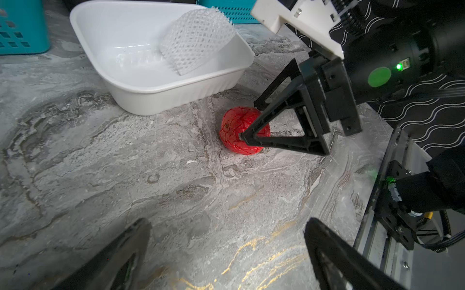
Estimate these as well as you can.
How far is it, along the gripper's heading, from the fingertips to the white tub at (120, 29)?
232 millimeters.
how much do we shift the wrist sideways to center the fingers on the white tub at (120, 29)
168 millimeters left.
